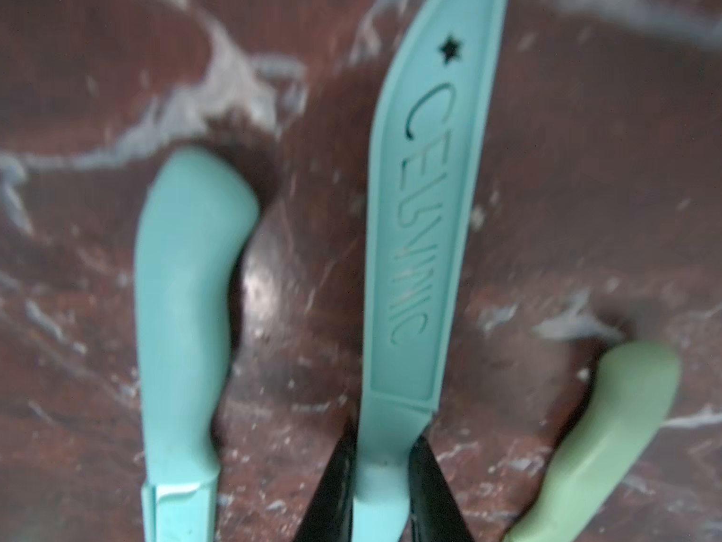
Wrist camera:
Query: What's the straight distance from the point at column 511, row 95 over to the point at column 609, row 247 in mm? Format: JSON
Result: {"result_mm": 41}
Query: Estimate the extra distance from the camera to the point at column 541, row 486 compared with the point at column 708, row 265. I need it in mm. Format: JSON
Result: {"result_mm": 35}
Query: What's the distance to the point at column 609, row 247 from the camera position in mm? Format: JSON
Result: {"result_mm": 71}
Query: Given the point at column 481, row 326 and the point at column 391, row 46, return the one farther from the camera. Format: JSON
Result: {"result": "point at column 481, row 326"}
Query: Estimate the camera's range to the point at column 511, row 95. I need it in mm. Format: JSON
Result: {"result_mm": 59}
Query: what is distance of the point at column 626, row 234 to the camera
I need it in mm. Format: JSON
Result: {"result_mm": 69}
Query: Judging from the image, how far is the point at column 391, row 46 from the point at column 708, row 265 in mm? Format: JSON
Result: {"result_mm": 88}
